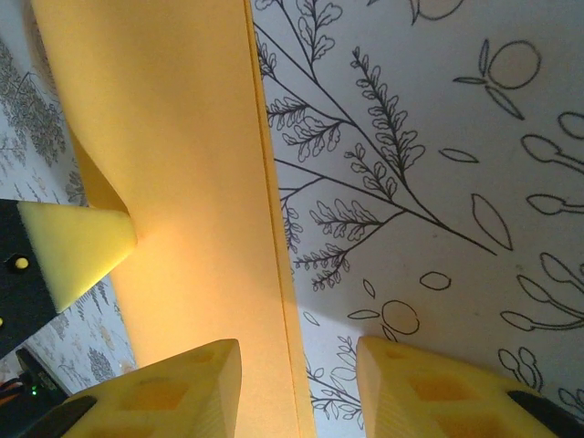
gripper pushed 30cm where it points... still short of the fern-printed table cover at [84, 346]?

no

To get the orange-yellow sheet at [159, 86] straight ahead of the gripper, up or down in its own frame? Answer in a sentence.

In the gripper frame, pointing straight at the orange-yellow sheet at [159, 86] requires the gripper to move up.

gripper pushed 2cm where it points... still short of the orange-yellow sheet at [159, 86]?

yes

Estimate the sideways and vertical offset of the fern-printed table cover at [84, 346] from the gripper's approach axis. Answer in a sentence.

The alignment correction needed for the fern-printed table cover at [84, 346] in the gripper's own frame is 16.2cm to the left and 13.2cm down.

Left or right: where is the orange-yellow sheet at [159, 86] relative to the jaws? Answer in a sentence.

To reach the orange-yellow sheet at [159, 86], the hand has to go left.

